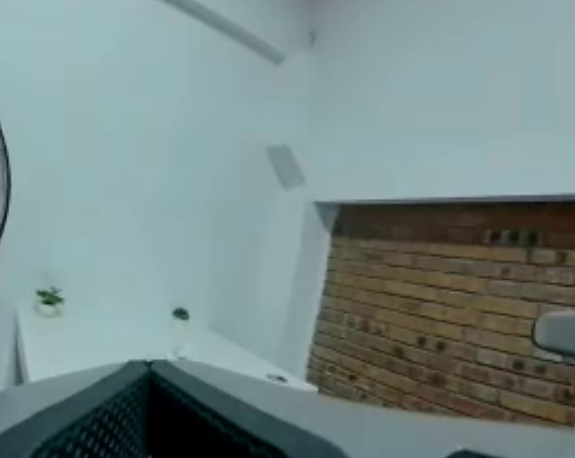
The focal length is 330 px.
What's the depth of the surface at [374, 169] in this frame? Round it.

142 cm.

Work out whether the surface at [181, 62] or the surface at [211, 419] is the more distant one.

The surface at [181, 62].

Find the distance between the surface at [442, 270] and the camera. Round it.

132 cm.

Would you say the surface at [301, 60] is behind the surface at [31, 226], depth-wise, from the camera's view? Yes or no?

Yes.

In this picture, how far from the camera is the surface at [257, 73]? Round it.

153 cm.

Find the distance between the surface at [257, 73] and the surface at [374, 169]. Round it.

69 cm.

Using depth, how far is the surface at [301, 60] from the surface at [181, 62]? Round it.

66 cm.

